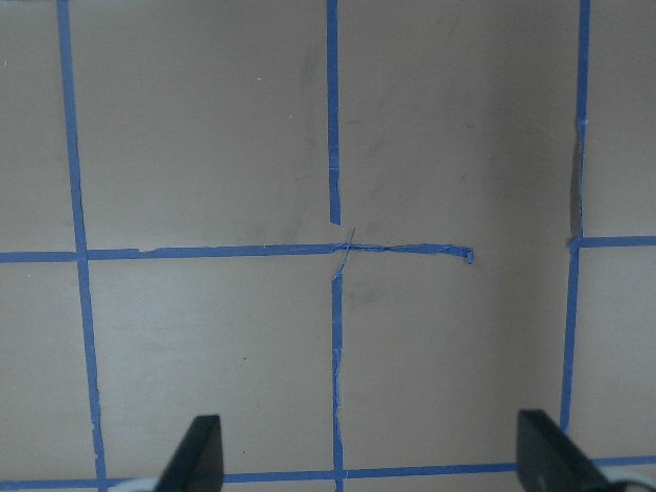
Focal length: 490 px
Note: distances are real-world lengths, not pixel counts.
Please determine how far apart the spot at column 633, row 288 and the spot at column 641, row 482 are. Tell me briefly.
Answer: They're about 0.214m apart.
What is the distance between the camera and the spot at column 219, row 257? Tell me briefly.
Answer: It's 0.467m away.
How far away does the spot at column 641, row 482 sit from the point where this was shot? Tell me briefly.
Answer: 0.513m.
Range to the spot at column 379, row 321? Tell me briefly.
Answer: Maybe 0.481m.
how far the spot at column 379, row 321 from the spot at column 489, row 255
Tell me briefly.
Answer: About 0.126m.
